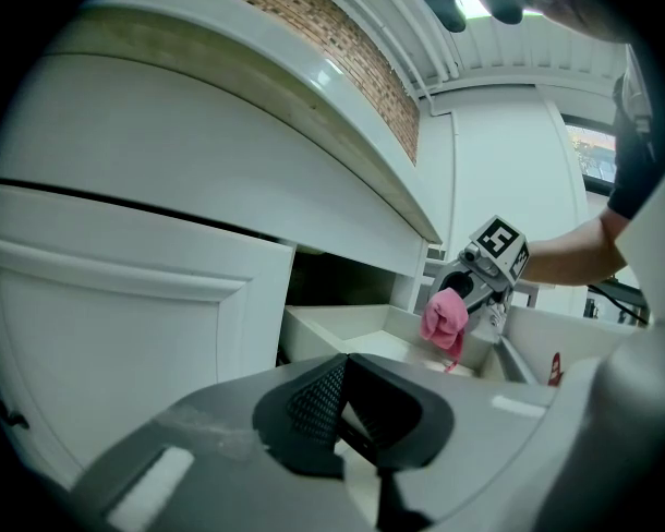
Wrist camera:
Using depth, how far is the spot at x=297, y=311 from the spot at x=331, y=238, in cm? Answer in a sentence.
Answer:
From the spot at x=297, y=311 to the spot at x=331, y=238 it is 9.0 centimeters.
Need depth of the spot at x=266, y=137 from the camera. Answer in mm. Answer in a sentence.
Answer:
The distance between the lens and the spot at x=266, y=137 is 98 millimeters.
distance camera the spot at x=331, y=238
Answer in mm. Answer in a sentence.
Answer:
The spot at x=331, y=238 has a depth from the camera of 158 millimeters.
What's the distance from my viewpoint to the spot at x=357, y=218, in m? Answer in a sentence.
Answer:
In this image, the depth of the spot at x=357, y=218 is roughly 0.177 meters.
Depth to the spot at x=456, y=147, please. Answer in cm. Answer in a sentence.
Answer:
The spot at x=456, y=147 is at a depth of 99.0 centimeters.
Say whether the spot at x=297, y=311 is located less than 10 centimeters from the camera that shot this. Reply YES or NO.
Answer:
NO
